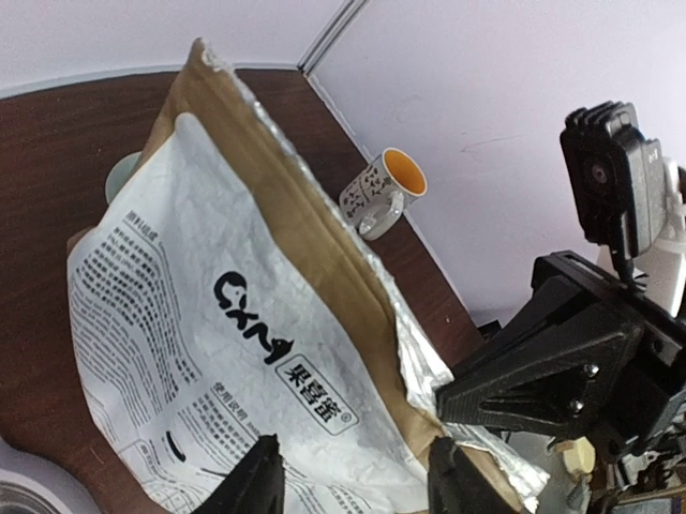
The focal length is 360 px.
Q: I need to know: is the spot at pixel [465, 480] nearer the camera than the spot at pixel [379, 441] is?
A: Yes
Q: From the camera, how far is the spot at pixel [465, 337] (centimeters)?
A: 64 cm
Q: How far is the spot at pixel [65, 333] from where the picture was taken (centimeters)?
A: 27 cm
Q: In this image, is the spot at pixel [133, 20] over 80 cm away from the camera?
A: No
Q: Can you measure the spot at pixel [465, 337] to the spot at pixel [133, 20] (centimeters)?
A: 76 cm
Q: Estimate the extra distance from the camera to the spot at pixel [555, 199] compared with the spot at pixel [167, 412]. (Unit: centimeters)
A: 40 cm
Q: Judging from the image, how far is the spot at pixel [465, 480] from the spot at pixel [65, 333] (centimeters)?
A: 37 cm
